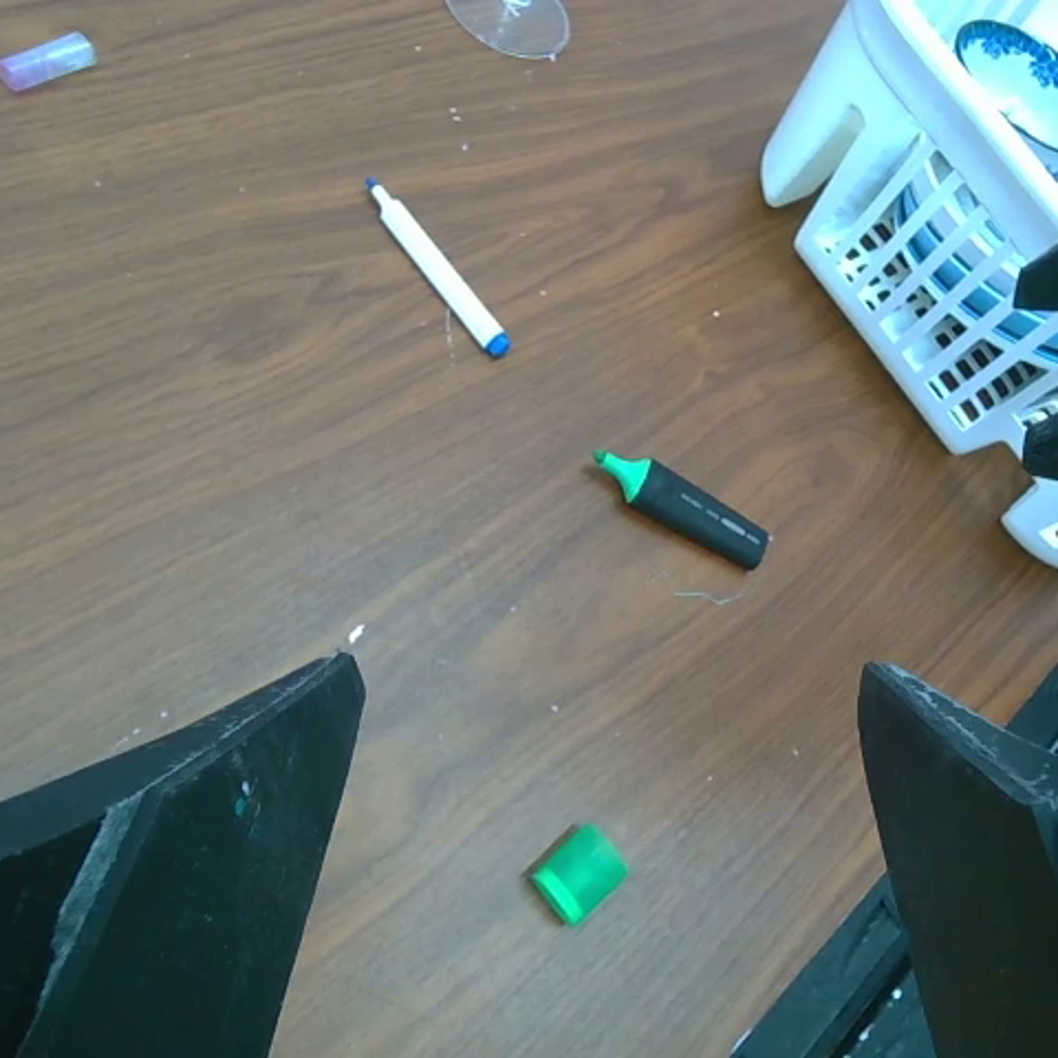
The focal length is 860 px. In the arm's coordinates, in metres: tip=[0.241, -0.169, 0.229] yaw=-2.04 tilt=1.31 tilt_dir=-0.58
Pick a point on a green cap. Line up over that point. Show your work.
Green cap: at (583, 871)
Spot straight below the gripper: (409, 827)
Offset right in the image ~ 0.066 m
Offset up in the image ~ -0.015 m
Image right, in the arm's axes = (cos(yaw), sin(yaw)) = (cos(-2.04), sin(-2.04)) = (-0.452, -0.892)
Image up, in the arm's axes = (-sin(yaw), cos(yaw)) = (0.892, -0.452)
Move = offset right * image right + offset up * image up = 0.066 * (-0.452, -0.892) + (-0.015) * (0.892, -0.452) = (-0.043, -0.052) m
Target = tip + move = (0.241, -0.169) + (-0.043, -0.052) = (0.198, -0.221) m
Distance to move = sqrt((-0.043)**2 + (-0.052)**2) = 0.067 m
Already lined up (within 0.02 m)? 0.067 >= 0.02, so no
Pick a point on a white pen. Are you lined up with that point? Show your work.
White pen: at (411, 236)
Spot straight below the gripper: (409, 827)
Offset right in the image ~ -0.034 m
Offset up in the image ~ 0.275 m
Image right, in the arm's axes = (cos(yaw), sin(yaw)) = (cos(-2.04), sin(-2.04)) = (-0.452, -0.892)
Image up, in the arm's axes = (-sin(yaw), cos(yaw)) = (0.892, -0.452)
Move = offset right * image right + offset up * image up = -0.034 * (-0.452, -0.892) + 0.275 * (0.892, -0.452) = (0.261, -0.094) m
Target = tip + move = (0.241, -0.169) + (0.261, -0.094) = (0.502, -0.263) m
Distance to move = sqrt(0.261**2 + (-0.094)**2) = 0.277 m
Lined up (within 0.02 m)? 0.277 >= 0.02, so no
